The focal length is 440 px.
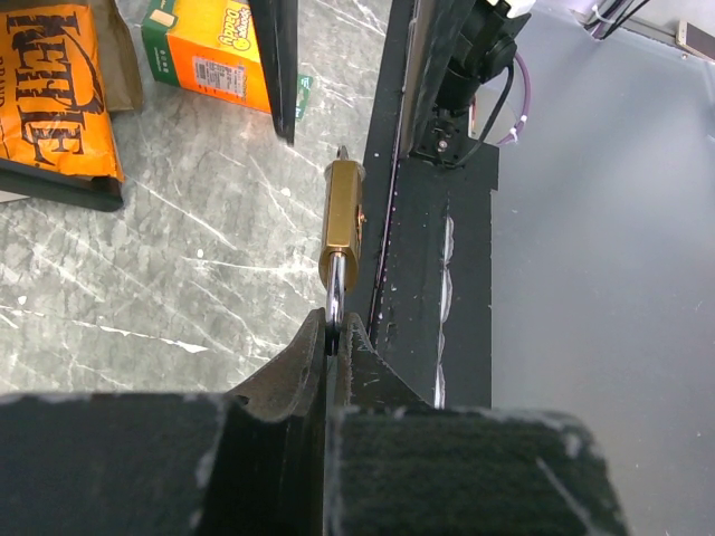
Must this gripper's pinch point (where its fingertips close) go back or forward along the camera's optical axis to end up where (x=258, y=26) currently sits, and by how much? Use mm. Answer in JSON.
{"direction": "back", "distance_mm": 28}

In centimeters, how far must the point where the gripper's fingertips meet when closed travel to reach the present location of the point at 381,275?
29.0

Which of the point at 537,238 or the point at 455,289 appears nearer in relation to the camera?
the point at 455,289

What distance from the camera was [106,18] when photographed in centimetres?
41.3

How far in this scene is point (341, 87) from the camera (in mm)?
521

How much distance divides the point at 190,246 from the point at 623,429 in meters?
0.457

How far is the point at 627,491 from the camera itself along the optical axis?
1.331ft

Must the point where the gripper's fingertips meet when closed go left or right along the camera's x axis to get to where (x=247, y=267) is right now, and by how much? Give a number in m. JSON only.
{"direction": "left", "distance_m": 0.095}

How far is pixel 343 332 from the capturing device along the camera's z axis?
0.121 meters

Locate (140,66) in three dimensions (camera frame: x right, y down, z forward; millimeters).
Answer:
(-231, -219, 464)

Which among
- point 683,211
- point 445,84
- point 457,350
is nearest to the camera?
point 457,350

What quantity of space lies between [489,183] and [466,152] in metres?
0.046

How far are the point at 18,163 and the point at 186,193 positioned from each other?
13.3 centimetres

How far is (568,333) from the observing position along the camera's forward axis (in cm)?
45.7

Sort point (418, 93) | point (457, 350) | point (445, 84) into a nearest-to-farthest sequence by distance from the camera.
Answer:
point (418, 93), point (457, 350), point (445, 84)

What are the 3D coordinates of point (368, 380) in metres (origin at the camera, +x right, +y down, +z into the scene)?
(0.002, 0.022, 0.088)

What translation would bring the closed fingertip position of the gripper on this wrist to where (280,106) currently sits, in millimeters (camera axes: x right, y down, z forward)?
(-18, -70, -11)

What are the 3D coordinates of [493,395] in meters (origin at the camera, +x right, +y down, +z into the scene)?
(0.129, 0.118, 0.410)

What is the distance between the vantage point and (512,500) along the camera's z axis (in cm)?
3.0

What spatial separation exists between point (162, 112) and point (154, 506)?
494 mm

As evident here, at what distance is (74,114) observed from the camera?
0.351 meters

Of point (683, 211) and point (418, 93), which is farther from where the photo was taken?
point (683, 211)

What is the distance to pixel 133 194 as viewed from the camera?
1.338 ft

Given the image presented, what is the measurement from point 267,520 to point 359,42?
0.598 meters

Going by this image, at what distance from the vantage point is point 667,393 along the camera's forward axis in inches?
18.08

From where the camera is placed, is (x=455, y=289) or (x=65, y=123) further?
(x=455, y=289)

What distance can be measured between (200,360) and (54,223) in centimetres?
17.8
